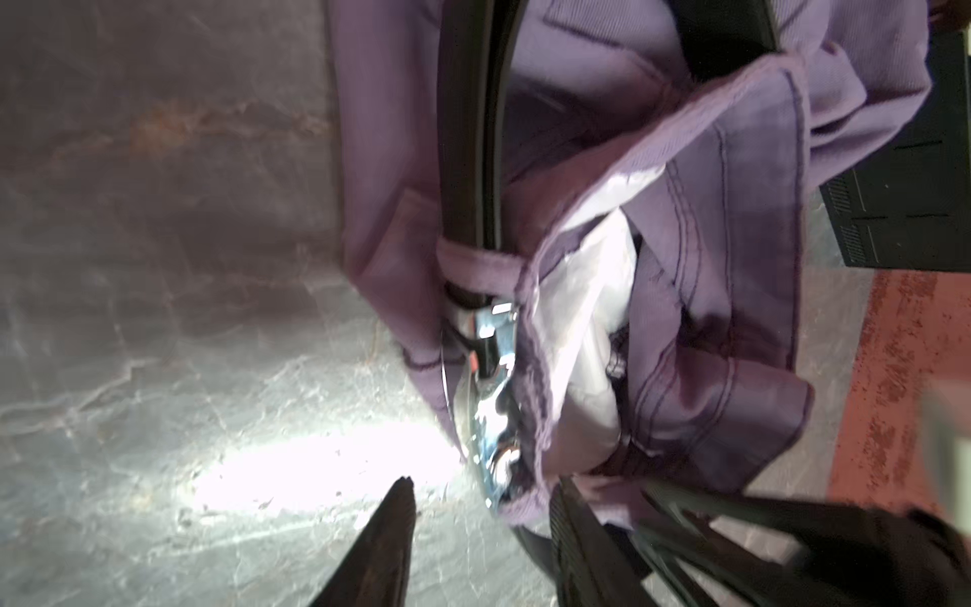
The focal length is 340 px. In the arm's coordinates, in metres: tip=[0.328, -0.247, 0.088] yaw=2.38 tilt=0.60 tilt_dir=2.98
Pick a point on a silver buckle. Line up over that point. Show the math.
Silver buckle: at (489, 336)
Spot straight below the gripper: (405, 394)
Error right in the image: about 0.012 m
Error up in the image: about 0.036 m
Image right, in the arm's axes = (cos(yaw), sin(yaw)) = (cos(2.38), sin(2.38)) = (-0.724, 0.690)
Image up, in the arm's axes = (-sin(yaw), cos(yaw)) = (-0.690, -0.724)
Move = error right * image right + error up * image up = 0.012 * (-0.724, 0.690) + 0.036 * (-0.690, -0.724) = (-0.034, -0.018) m
Goal = tip + move = (0.328, -0.247) + (-0.034, -0.018) = (0.294, -0.265) m
Distance to move = sqrt((-0.034)^2 + (-0.018)^2) = 0.038 m
Already lined up (within 0.02 m)? 0.038 >= 0.02, so no
